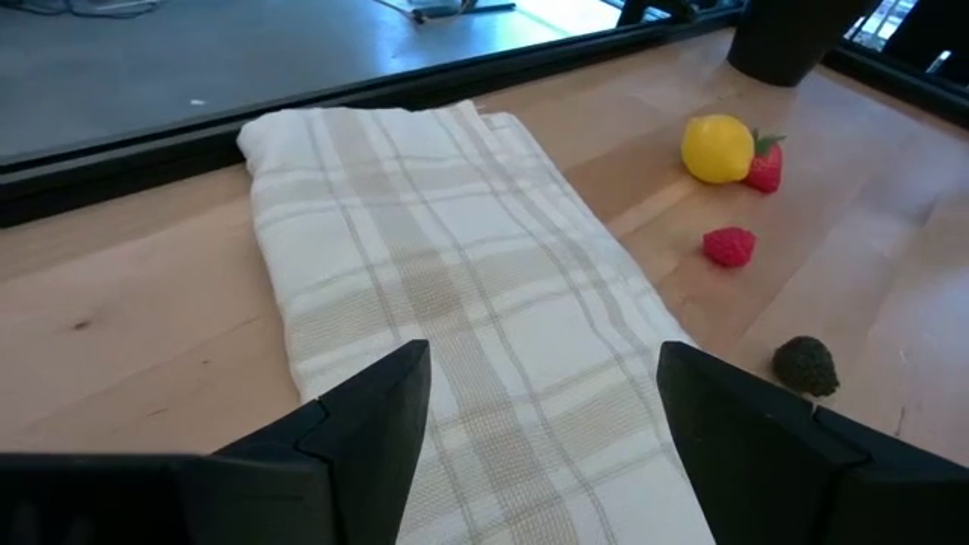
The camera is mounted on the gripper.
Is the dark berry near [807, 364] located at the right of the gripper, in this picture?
Yep.
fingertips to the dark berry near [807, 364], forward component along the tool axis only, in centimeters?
10.5 cm.
